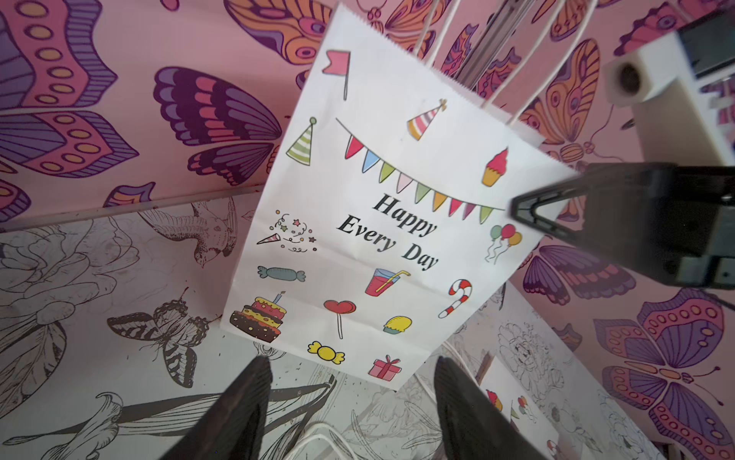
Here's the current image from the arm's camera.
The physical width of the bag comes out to 21.6cm.
